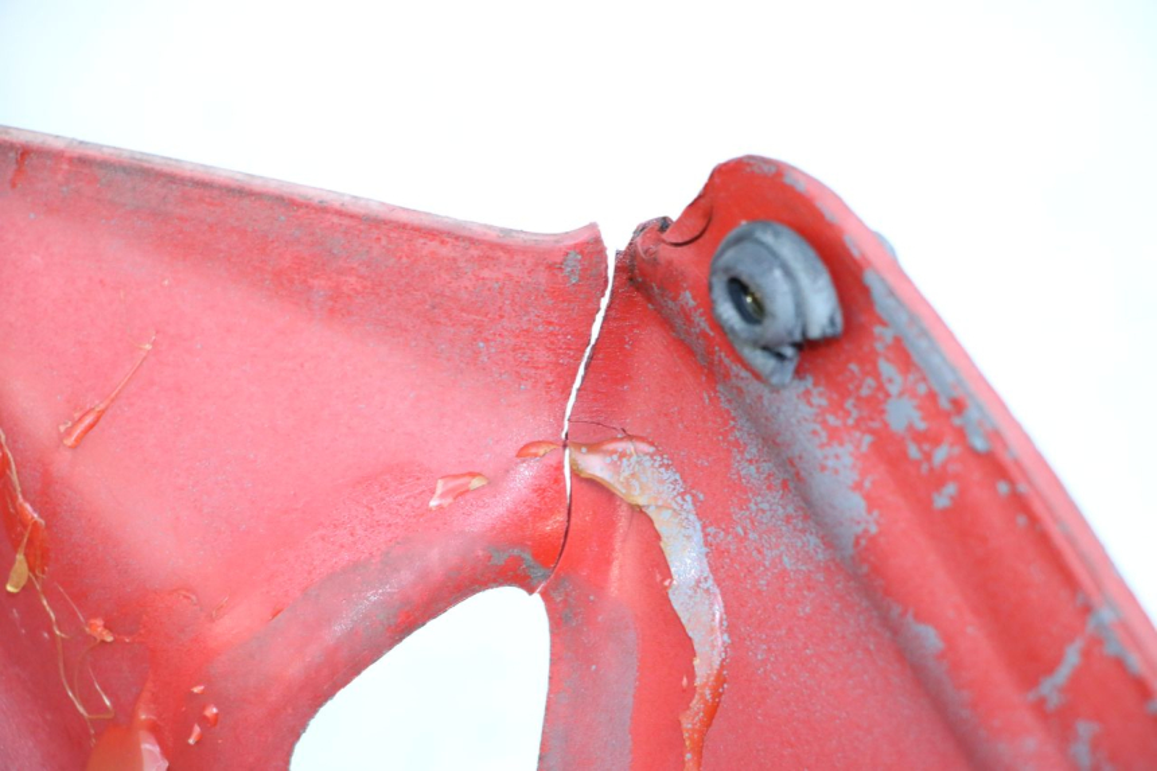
Operator: From this photo, how wide is the metal insert in grommet?
Robot: Looks like 0.6 in.
Operator: What's the overall length of the dried glue smear seen at <684, 563>?
Robot: I'd put the dried glue smear seen at <684, 563> at 1.5 in.
Operator: What's the depth of the dried glue smear seen at <684, 563> in this frame?
Robot: About 5.0 in from the camera.
Operator: Quick one: depth of the jagged fracture line?
Robot: Its depth is about 5.2 in.
